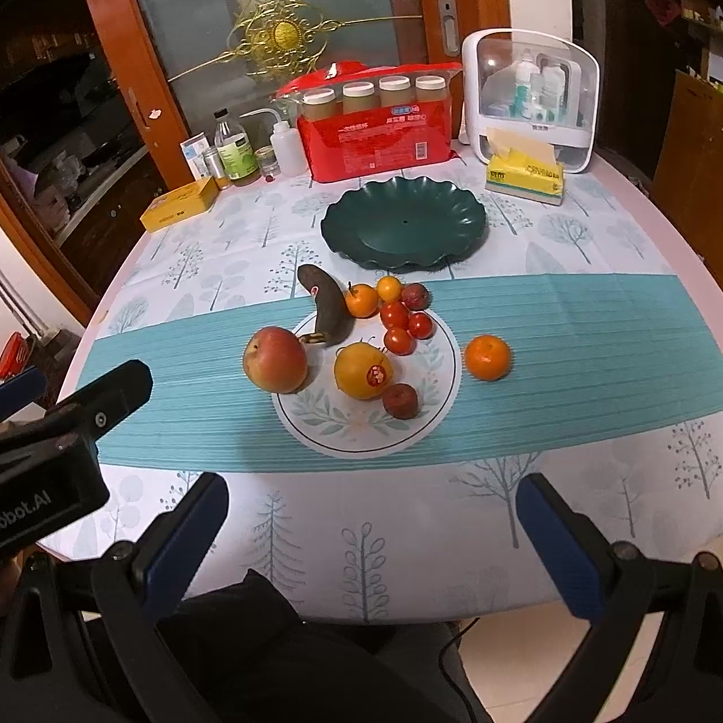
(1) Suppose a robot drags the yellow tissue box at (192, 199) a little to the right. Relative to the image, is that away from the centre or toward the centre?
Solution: toward the centre
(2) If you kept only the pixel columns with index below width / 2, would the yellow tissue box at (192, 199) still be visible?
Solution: yes
